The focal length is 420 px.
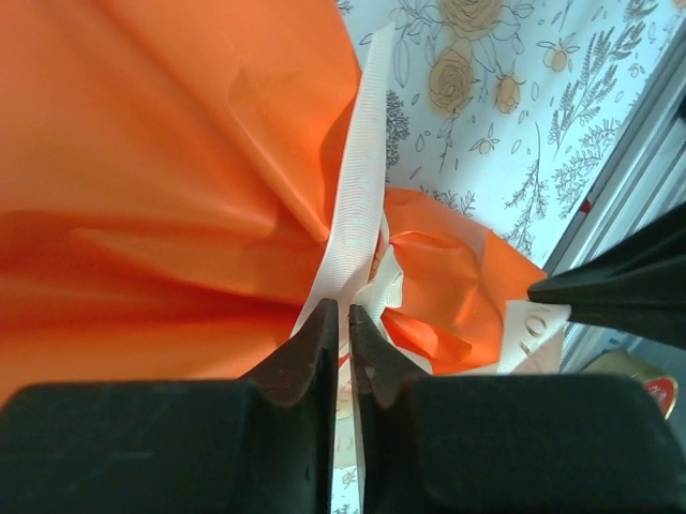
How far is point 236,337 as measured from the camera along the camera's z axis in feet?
0.564

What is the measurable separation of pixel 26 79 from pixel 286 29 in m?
0.083

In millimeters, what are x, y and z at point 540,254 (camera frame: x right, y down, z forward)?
(140, -2, 290)

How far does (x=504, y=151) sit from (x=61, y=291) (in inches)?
9.04

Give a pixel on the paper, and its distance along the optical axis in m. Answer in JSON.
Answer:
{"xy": [162, 161], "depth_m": 0.151}

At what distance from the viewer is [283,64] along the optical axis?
0.143 meters

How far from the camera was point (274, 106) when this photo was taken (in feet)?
0.480

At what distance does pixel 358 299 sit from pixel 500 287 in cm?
7.8

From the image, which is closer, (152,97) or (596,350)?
(152,97)

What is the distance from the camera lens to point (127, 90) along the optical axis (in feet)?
0.460

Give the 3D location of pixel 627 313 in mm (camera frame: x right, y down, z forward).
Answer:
(104, 20, 149)

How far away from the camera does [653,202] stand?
0.322 metres

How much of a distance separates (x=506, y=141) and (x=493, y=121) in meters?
0.016

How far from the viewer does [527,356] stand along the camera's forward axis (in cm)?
15.6

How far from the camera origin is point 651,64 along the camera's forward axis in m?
0.265

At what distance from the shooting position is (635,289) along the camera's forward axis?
145mm

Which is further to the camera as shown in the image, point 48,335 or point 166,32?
point 48,335

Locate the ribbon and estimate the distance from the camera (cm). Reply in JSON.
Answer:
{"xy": [360, 193], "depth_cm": 14.3}

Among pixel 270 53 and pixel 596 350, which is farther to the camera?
pixel 596 350
